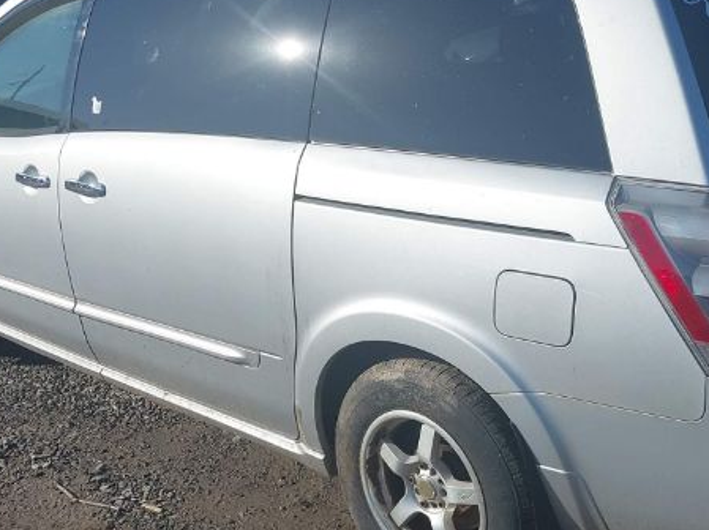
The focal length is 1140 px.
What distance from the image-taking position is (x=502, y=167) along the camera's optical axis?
3040 millimetres

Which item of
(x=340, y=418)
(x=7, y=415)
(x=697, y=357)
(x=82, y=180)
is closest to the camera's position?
(x=697, y=357)

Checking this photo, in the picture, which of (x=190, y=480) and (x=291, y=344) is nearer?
(x=291, y=344)

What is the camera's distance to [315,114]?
3.58 m

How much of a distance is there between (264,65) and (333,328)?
0.95 m

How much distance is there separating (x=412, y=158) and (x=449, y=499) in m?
0.99

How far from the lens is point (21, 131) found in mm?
4733

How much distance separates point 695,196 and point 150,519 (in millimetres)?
2352

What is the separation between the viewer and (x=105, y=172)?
13.8 feet

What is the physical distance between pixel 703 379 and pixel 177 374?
2124mm

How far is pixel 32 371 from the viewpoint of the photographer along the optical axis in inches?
219

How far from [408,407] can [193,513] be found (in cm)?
124

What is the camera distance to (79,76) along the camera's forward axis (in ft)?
14.7

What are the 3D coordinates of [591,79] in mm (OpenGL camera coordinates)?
(618, 484, -2939)

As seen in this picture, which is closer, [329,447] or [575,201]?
[575,201]

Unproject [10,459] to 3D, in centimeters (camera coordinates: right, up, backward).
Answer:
(-137, -78, -465)

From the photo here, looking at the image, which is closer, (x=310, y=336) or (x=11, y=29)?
(x=310, y=336)

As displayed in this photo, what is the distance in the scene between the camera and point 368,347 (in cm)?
341

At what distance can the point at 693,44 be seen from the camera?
2.85 metres

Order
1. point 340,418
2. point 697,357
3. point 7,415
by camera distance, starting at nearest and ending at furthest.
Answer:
point 697,357 < point 340,418 < point 7,415

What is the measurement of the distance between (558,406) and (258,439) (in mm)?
1385

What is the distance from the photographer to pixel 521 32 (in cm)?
313

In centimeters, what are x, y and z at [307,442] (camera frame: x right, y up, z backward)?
(-15, -58, -374)
